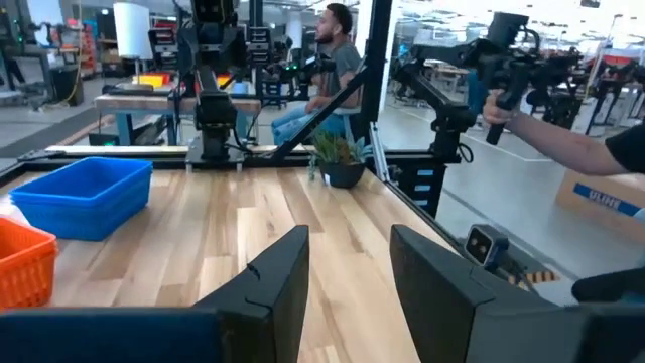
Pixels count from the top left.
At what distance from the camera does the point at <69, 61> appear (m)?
I'd estimate 4.139 metres.
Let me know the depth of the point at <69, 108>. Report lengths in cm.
I'd say 456.0 centimetres.
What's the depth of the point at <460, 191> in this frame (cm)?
Estimated at 326.7 centimetres.
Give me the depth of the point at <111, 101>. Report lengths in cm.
That's 159.4 centimetres.
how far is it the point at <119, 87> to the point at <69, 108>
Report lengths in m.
Straight line: 3.731 metres.
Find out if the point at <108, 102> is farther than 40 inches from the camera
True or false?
true
